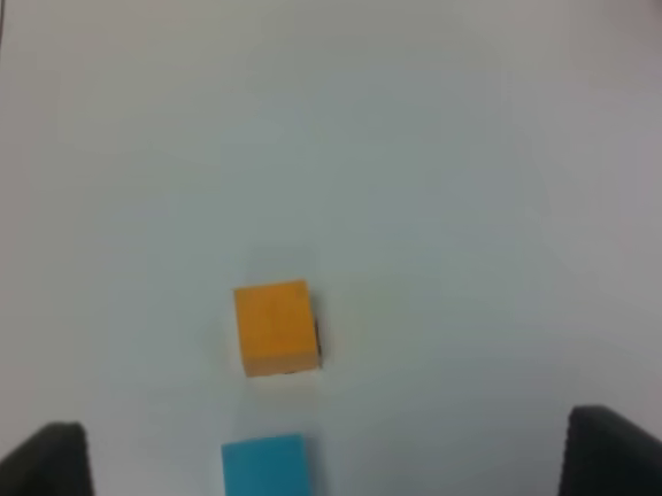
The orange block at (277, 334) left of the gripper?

Yes

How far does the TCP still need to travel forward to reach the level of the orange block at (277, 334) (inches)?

Roughly 8.8in

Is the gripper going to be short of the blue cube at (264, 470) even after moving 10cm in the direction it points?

Yes

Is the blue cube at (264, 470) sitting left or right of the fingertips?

Left

